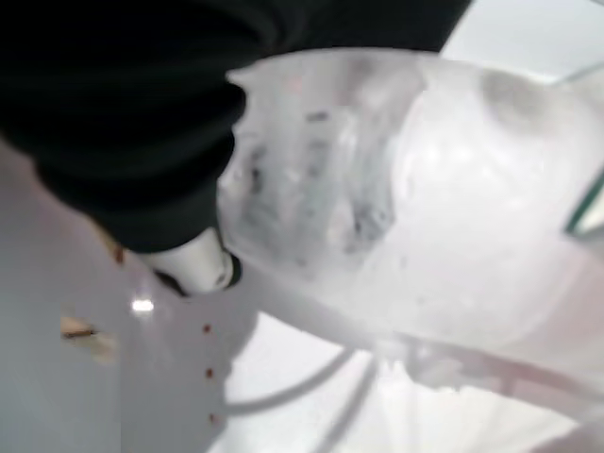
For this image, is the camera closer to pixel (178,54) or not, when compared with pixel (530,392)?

Yes

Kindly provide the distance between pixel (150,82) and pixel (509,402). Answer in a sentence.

That's roughly 12 centimetres.

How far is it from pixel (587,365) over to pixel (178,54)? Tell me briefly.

Around 11 centimetres, point to point.

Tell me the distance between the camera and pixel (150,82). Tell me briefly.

4 centimetres from the camera.

